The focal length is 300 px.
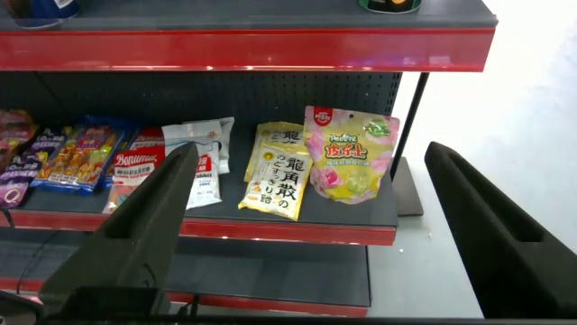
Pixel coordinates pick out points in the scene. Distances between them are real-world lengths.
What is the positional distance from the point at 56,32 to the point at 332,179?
47.2 centimetres

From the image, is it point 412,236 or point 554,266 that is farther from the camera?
point 412,236

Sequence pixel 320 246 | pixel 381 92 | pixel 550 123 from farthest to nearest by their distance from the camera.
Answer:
pixel 550 123 > pixel 320 246 > pixel 381 92

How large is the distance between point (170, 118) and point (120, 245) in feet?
2.66

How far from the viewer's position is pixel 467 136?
1423 mm

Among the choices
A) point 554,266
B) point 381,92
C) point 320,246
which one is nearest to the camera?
point 554,266

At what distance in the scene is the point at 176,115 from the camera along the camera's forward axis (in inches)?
31.87

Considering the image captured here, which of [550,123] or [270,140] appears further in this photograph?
[550,123]

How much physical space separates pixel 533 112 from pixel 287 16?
173.9 centimetres

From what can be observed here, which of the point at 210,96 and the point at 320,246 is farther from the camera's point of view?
the point at 320,246

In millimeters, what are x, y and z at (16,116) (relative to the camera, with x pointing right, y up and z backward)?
(-788, 142, -851)

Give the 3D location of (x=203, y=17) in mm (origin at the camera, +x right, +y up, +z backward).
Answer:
(-87, 150, -300)

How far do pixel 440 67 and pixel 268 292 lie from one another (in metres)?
0.83

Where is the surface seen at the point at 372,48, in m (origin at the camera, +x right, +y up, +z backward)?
(0.081, 0.112, -0.283)

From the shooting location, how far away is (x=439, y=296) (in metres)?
0.96

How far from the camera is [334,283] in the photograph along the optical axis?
92.5 cm

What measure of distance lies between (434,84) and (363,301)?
4.201 ft

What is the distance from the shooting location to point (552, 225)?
1.14 m

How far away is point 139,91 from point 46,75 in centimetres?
22.9

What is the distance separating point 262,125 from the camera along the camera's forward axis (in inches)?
30.95

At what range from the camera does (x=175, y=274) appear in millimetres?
963

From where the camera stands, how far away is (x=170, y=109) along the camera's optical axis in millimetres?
796

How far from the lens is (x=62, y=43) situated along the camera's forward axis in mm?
302
